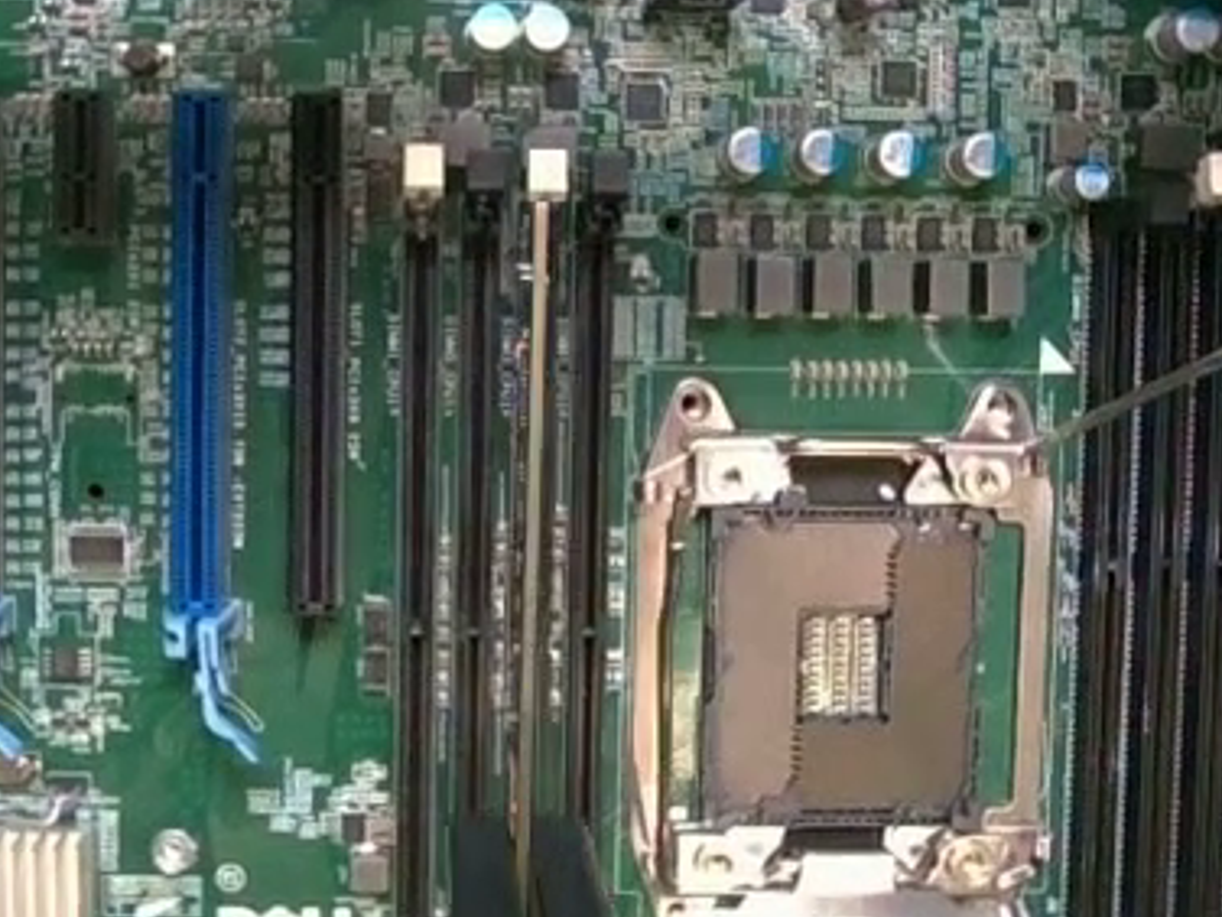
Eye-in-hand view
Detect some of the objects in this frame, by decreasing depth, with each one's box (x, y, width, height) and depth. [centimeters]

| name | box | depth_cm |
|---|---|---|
| black expansion slot | [566, 153, 64, 673] | 22.9 |
| blue expansion slot | [162, 88, 95, 673] | 22.1 |
| black RAM slot | [52, 91, 72, 156] | 22.1 |
| black RAM slot | [289, 91, 59, 530] | 22.0 |
| black expansion slot | [452, 150, 58, 666] | 21.2 |

